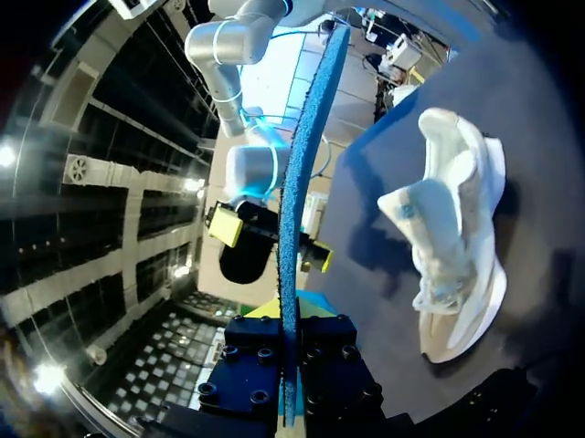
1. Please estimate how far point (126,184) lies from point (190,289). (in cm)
I'd say 491 cm.
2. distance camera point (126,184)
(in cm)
Approximately 316 cm.
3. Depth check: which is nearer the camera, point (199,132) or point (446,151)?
The nearer one is point (446,151).
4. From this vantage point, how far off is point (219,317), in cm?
606 cm from the camera.
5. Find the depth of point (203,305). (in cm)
621 cm.
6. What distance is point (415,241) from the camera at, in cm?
About 14 cm.
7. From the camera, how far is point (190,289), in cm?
That's 659 cm.
